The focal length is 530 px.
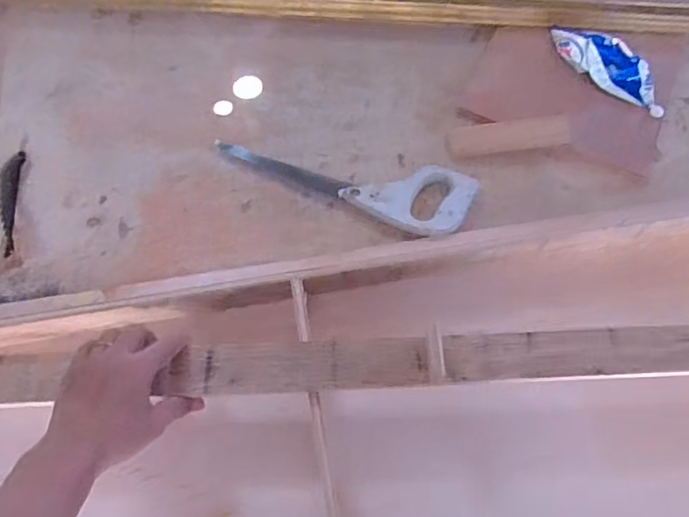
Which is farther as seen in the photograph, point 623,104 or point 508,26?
point 508,26

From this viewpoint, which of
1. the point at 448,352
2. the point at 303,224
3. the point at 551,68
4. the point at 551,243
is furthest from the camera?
the point at 551,68

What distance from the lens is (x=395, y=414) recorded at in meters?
0.581

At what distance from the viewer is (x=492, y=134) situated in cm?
74.9

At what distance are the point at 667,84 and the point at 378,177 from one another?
451mm

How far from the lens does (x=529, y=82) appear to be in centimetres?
78.9

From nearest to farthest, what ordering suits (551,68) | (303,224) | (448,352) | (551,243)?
(448,352) → (551,243) → (303,224) → (551,68)

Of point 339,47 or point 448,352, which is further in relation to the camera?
point 339,47

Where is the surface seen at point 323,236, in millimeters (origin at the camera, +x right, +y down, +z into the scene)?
(-26, -28, 693)

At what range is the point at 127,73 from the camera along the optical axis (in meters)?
0.815

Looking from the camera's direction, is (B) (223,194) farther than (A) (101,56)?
No

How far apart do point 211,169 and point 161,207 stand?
86 millimetres

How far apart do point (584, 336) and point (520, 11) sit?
0.549 meters

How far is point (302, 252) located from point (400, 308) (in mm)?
145

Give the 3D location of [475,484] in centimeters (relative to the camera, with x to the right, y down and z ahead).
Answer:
(14.1, 24.3, 55.8)

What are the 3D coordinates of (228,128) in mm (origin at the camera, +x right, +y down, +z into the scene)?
(-165, -185, 777)

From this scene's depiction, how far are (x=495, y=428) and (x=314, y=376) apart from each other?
211 millimetres

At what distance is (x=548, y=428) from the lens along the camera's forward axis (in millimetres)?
577

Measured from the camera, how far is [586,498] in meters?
0.551

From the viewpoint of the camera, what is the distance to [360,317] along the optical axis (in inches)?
26.02

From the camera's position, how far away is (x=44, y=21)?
33.42 inches

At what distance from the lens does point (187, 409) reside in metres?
0.534

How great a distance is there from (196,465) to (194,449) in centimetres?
1.8
